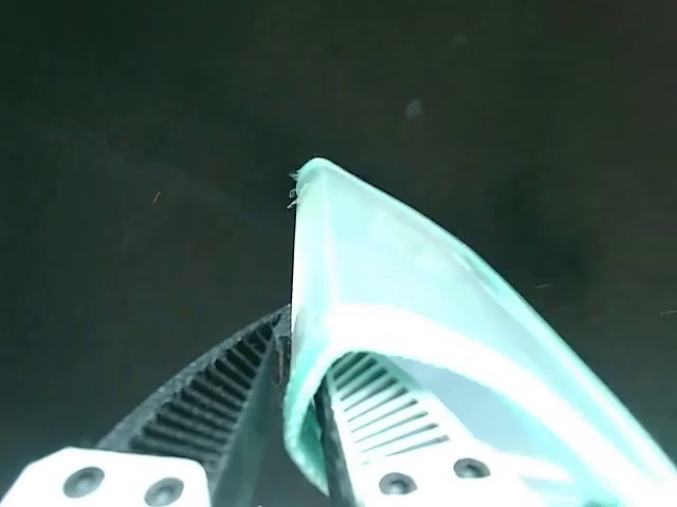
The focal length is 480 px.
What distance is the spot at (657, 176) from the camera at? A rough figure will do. 12 inches.
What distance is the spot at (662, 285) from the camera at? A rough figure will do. 12 inches.
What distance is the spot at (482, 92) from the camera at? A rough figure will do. 12 inches.
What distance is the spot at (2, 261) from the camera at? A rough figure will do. 11 inches.
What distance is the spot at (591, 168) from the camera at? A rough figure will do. 12 inches.
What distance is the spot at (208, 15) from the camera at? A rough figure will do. 11 inches.
